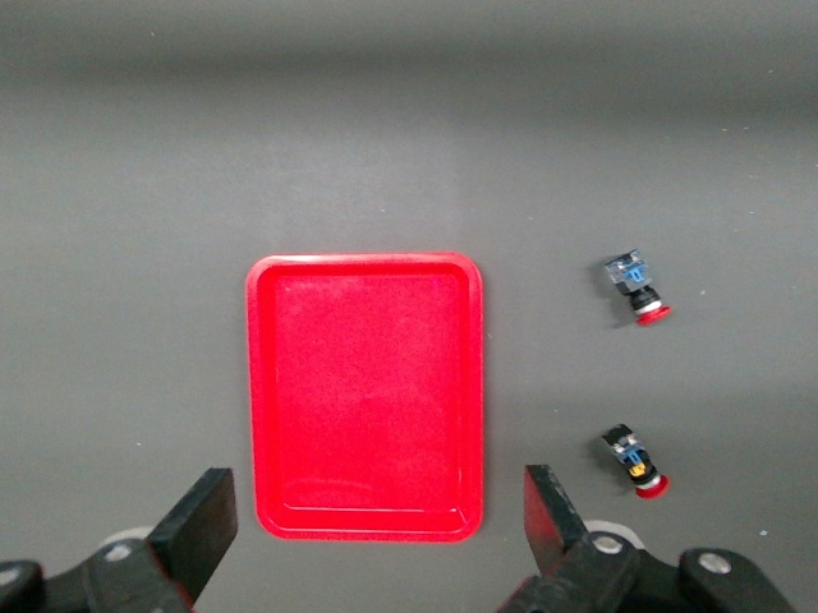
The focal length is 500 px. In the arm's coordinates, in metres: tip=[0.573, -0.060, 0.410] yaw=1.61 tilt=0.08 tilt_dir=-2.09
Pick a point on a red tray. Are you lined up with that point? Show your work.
Red tray: pixel (367, 341)
Spot straight below the gripper: (430, 349)
Error right in the image: about -0.074 m
Error up in the image: about 0.010 m
Image right, in the arm's axes = (cos(yaw), sin(yaw)) = (cos(1.61), sin(1.61)) = (-0.039, 0.999)
Image up, in the arm's axes = (-sin(yaw), cos(yaw)) = (-0.999, -0.039)
Move = error right * image right + error up * image up = -0.074 * (-0.039, 0.999) + 0.010 * (-0.999, -0.039) = (-0.007, -0.074) m
New position = tip + move = (0.573, -0.060) + (-0.007, -0.074) = (0.566, -0.134) m
Distance to move = sqrt((-0.007)^2 + (-0.074)^2) = 0.074 m
Lined up (within 0.02 m)? 0.074 >= 0.02, so no
